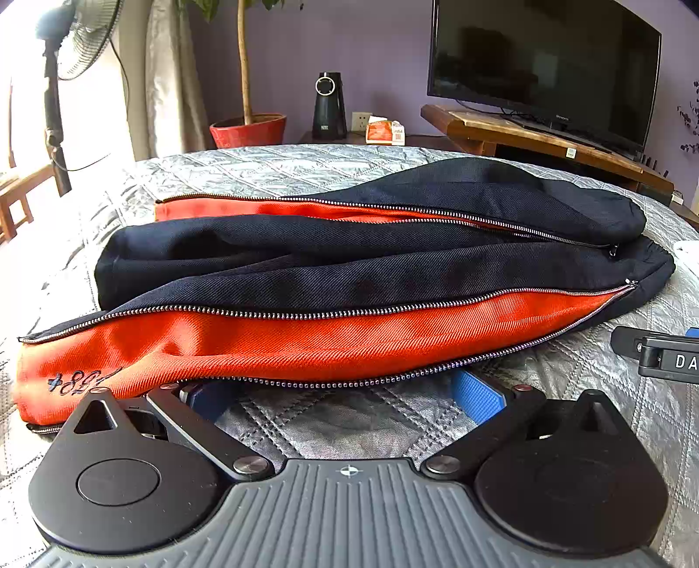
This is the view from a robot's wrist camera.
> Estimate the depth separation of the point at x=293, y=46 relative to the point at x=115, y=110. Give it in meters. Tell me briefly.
Around 0.273 m deeper.
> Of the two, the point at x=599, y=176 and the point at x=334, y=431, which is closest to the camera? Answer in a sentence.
The point at x=334, y=431 is closer to the camera.
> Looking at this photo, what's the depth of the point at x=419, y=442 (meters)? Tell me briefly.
Close to 0.125 m.
